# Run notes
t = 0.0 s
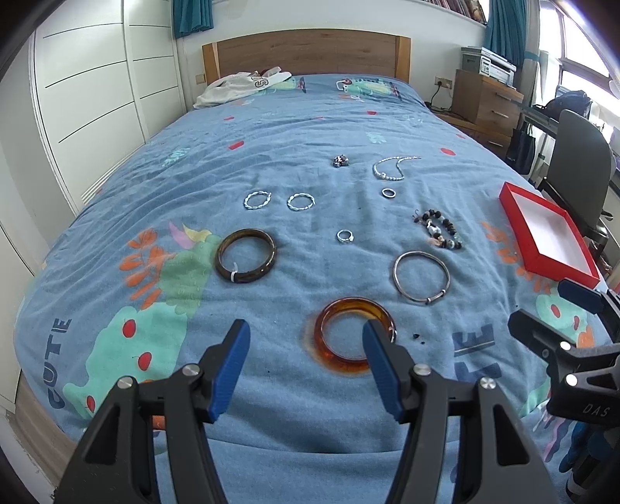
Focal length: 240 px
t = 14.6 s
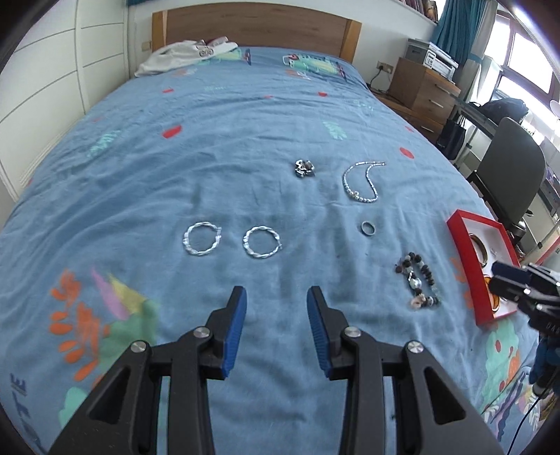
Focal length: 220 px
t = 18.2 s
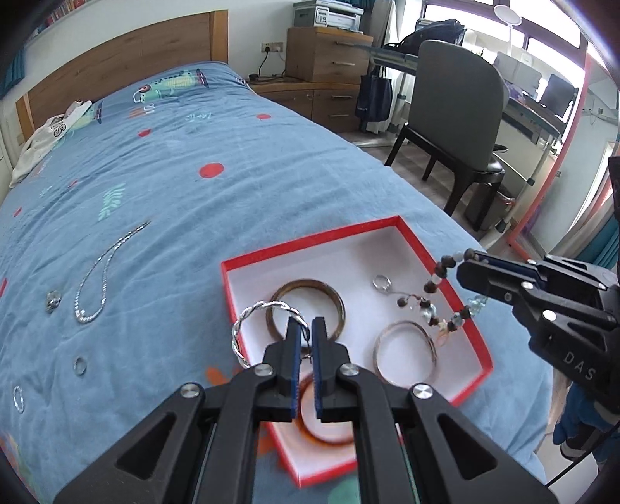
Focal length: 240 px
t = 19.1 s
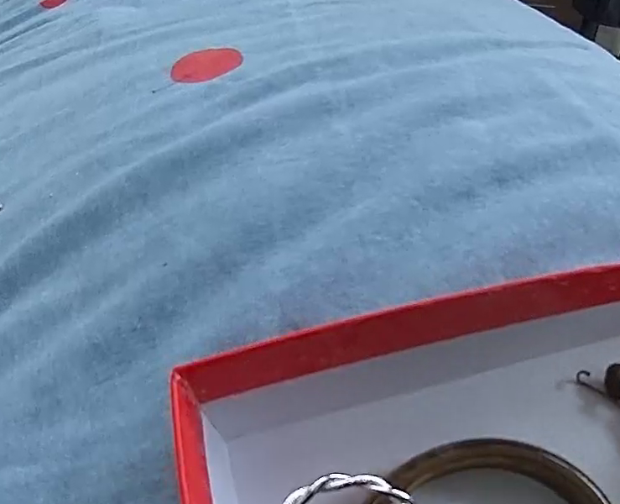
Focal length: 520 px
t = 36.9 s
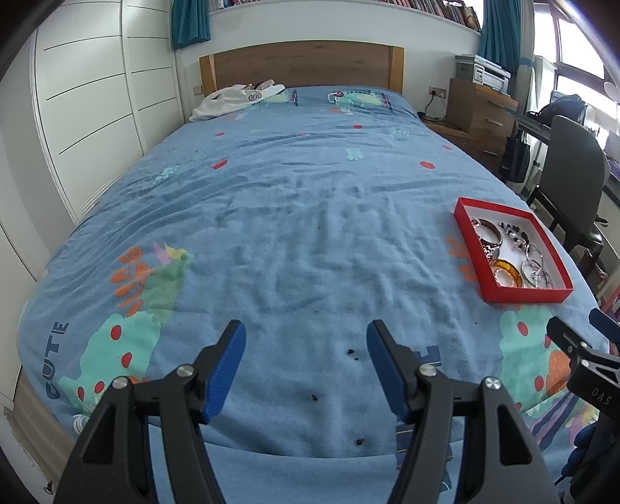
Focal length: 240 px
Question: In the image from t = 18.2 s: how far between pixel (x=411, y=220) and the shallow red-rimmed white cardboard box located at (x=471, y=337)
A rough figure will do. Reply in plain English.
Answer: Pixel (x=411, y=220) and the shallow red-rimmed white cardboard box located at (x=471, y=337) sit about 0.19 m from each other.

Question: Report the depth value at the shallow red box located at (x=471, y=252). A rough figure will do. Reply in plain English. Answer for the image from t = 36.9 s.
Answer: The shallow red box located at (x=471, y=252) lies at roughly 0.30 m from the camera.

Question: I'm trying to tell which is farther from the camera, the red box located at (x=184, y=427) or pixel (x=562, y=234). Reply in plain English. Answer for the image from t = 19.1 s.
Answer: Checking the red box located at (x=184, y=427) against pixel (x=562, y=234), the farther from the camera turns out to be pixel (x=562, y=234).

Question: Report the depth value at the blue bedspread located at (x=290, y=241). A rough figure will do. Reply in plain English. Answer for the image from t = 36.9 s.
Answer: From where the picture was taken, the blue bedspread located at (x=290, y=241) is about 0.34 m away.

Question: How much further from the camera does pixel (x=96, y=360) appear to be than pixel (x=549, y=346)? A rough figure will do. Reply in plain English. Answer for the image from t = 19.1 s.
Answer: The depth of pixel (x=96, y=360) exceeds that of pixel (x=549, y=346) by 0.02 m.

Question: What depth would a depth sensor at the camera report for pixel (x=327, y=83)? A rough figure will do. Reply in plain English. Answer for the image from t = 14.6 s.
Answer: The z-distance from the camera to pixel (x=327, y=83) is 0.81 m.

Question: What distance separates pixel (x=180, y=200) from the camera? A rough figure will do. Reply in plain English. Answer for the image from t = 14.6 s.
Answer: The estimated depth of pixel (x=180, y=200) from the camera is 0.25 m.

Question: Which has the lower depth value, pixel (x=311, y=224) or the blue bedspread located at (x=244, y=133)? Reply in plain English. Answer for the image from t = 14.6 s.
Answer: Of pixel (x=311, y=224) and the blue bedspread located at (x=244, y=133), the shallower in depth is pixel (x=311, y=224).

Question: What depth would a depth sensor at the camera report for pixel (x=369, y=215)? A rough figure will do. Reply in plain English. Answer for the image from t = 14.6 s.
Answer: The distance from the camera to pixel (x=369, y=215) is 0.28 m.

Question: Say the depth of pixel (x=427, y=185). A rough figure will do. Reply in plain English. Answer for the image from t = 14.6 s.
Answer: The camera is separated from pixel (x=427, y=185) by 0.37 m.

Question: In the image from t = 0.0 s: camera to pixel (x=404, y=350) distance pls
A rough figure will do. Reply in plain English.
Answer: Measured from the camera, pixel (x=404, y=350) is 0.09 m away.

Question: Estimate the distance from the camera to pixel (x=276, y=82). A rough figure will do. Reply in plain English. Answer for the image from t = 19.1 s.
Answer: The estimated depth of pixel (x=276, y=82) from the camera is 0.27 m.

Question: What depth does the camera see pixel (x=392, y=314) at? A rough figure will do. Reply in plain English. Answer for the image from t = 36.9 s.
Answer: The image puts pixel (x=392, y=314) at a depth of 0.25 m.

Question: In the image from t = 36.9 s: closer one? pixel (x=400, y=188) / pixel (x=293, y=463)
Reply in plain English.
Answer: For pixel (x=400, y=188) versus pixel (x=293, y=463), closer to the camera is pixel (x=293, y=463).

